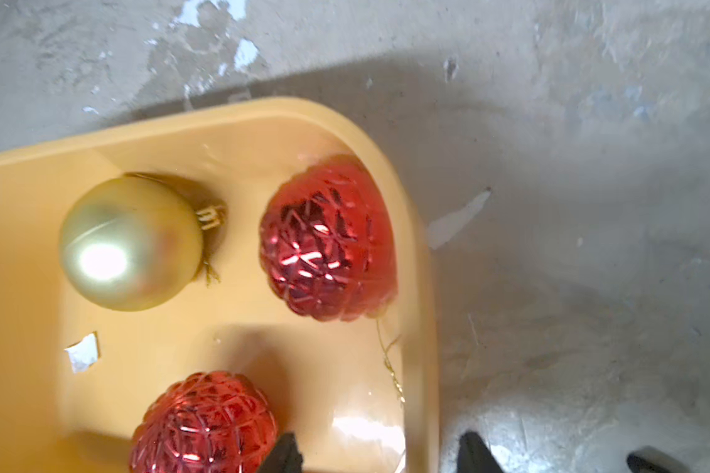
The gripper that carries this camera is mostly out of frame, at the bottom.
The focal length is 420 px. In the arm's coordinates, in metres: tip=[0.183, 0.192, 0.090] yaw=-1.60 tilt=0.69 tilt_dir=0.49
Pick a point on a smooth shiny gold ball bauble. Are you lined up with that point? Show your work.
Smooth shiny gold ball bauble: pixel (129, 233)
Going straight down, the gripper lands at: (401, 434)
Error right in the picture ~ -0.129 m
Error up in the picture ~ 0.053 m
Picture right, in the arm's axes = (cos(yaw), sin(yaw)) = (cos(-1.60), sin(-1.60)) = (-0.029, -1.000)
Picture up, in the arm's axes = (-sin(yaw), cos(yaw)) = (1.000, -0.029)
Move = error right * picture right + error up * picture up = -0.129 * (-0.029, -1.000) + 0.053 * (1.000, -0.029) = (0.057, 0.127) m
Goal = tip + move = (0.183, 0.192) + (0.057, 0.127) = (0.240, 0.319) m
Length of the move = sqrt(0.057**2 + 0.127**2) = 0.139 m
Lined up (within 0.02 m)? 0.139 >= 0.02, so no
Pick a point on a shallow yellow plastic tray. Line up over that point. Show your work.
Shallow yellow plastic tray: pixel (20, 429)
Going straight down, the gripper lands at: (401, 434)
Error right in the picture ~ -0.223 m
Error up in the picture ~ -0.039 m
Picture right, in the arm's axes = (cos(yaw), sin(yaw)) = (cos(-1.60), sin(-1.60)) = (-0.029, -1.000)
Picture up, in the arm's axes = (-sin(yaw), cos(yaw)) = (1.000, -0.029)
Move = error right * picture right + error up * picture up = -0.223 * (-0.029, -1.000) + (-0.039) * (1.000, -0.029) = (-0.033, 0.224) m
Goal = tip + move = (0.183, 0.192) + (-0.033, 0.224) = (0.150, 0.416) m
Length of the move = sqrt((-0.033)**2 + 0.224**2) = 0.226 m
Lined up to begin with (within 0.02 m)? 0.226 >= 0.02, so no
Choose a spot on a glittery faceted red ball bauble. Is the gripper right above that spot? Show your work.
Glittery faceted red ball bauble: pixel (204, 440)
Going straight down, the gripper lands at: (401, 434)
Error right in the picture ~ -0.092 m
Error up in the picture ~ -0.024 m
Picture right, in the arm's axes = (cos(yaw), sin(yaw)) = (cos(-1.60), sin(-1.60)) = (-0.029, -1.000)
Picture up, in the arm's axes = (-sin(yaw), cos(yaw)) = (1.000, -0.029)
Move = error right * picture right + error up * picture up = -0.092 * (-0.029, -1.000) + (-0.024) * (1.000, -0.029) = (-0.021, 0.093) m
Goal = tip + move = (0.183, 0.192) + (-0.021, 0.093) = (0.162, 0.285) m
Length of the move = sqrt((-0.021)**2 + 0.093**2) = 0.095 m
Lined up (within 0.02 m)? 0.095 >= 0.02, so no
